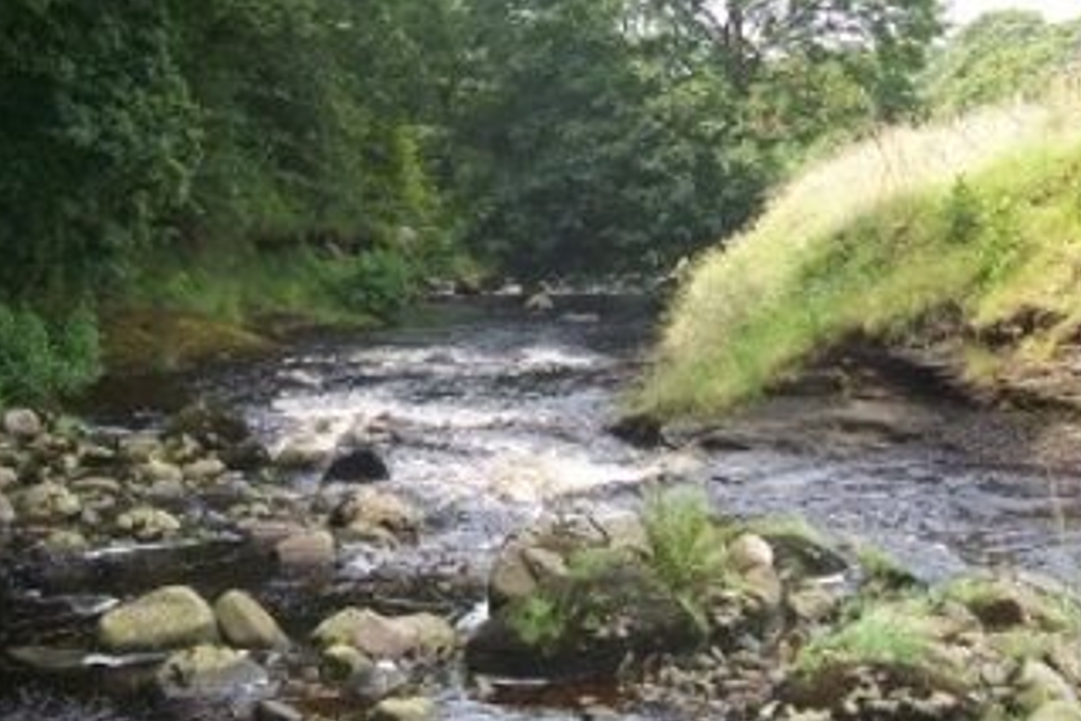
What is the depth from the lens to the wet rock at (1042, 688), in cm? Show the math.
Opposite edges: (1015, 699), (1078, 699)
Actual span parallel to the image plane ≈ 31.4 cm
Span in pixels = 1078 − 1015 = 63 px
Focal length ≈ 1540 px
Distance from the camera = focal length × actual span / span in pixels = 1540 × 31.4 / 63 = 767.6 cm
